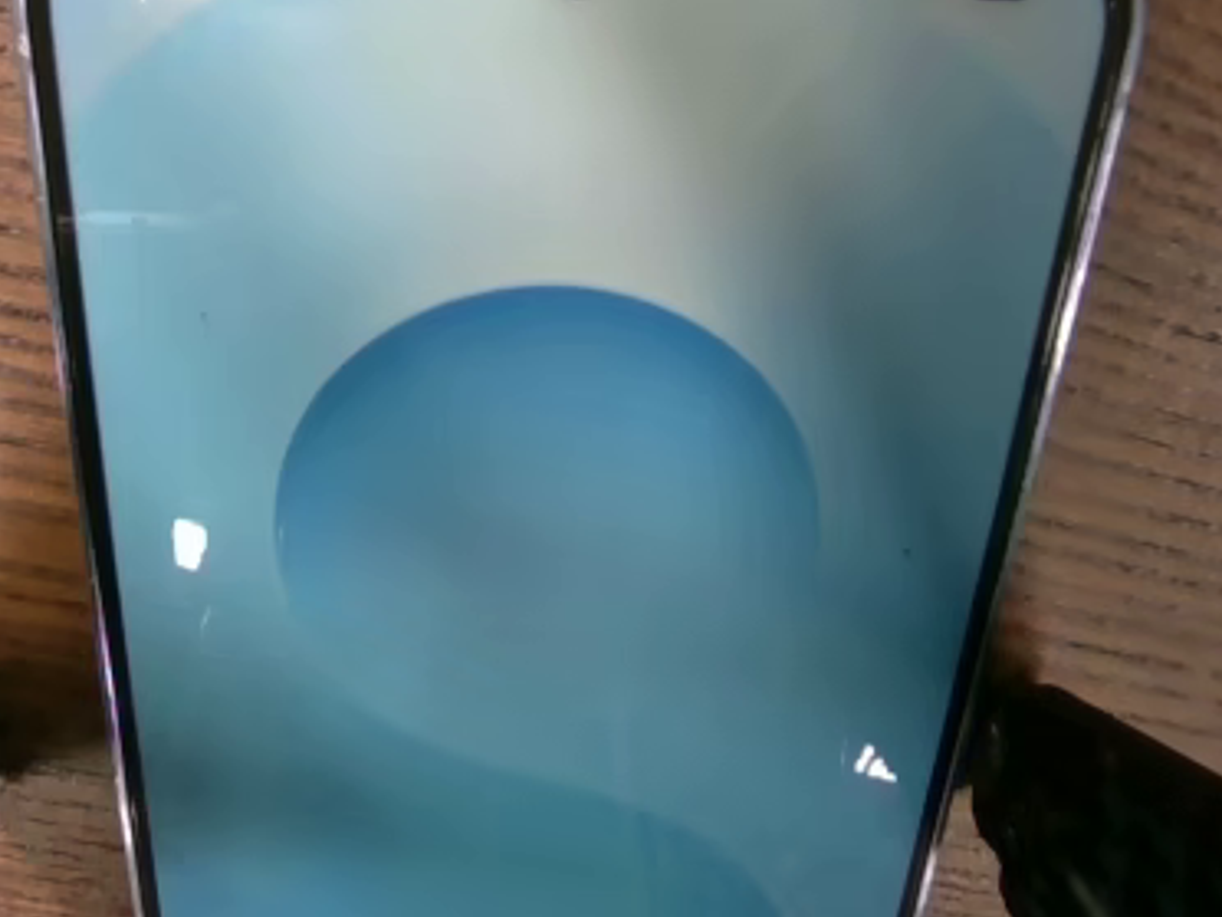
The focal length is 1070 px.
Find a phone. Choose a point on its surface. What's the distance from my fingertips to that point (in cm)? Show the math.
Where the fingertips would meet: pixel (490, 732), depth: about 9.5 cm
Phone: pixel (576, 169), depth: about 7.5 cm
Forward = object depth - fingertip depth = 7.5 - 9.5 = -2.0 cm
Right of the fingertips: about 0.6 cm
Down from the fingertips: about -4.7 cm
Total distance = sqrt(forward^2 + right^2 + down^2) = sqrt((-2.0)^2 + 0.6^2 + (-4.7)^2) = 5.1 cm
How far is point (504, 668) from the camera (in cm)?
8.9
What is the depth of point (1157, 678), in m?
0.10
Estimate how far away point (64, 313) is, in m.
0.08
